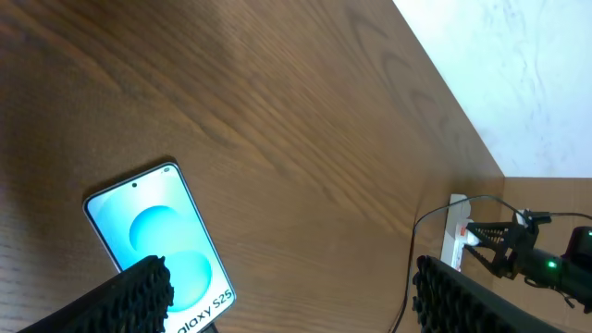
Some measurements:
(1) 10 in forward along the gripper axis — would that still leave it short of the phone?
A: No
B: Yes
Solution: A
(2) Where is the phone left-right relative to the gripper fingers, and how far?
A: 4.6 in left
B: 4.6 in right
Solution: A
